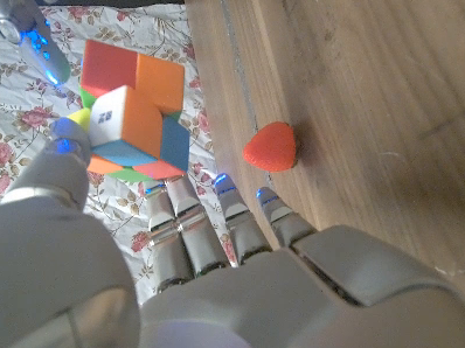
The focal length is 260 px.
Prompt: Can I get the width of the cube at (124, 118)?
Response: The real width of the cube at (124, 118) is roughly 0.032 m.

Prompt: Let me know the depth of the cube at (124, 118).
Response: The depth of the cube at (124, 118) is 0.112 m.

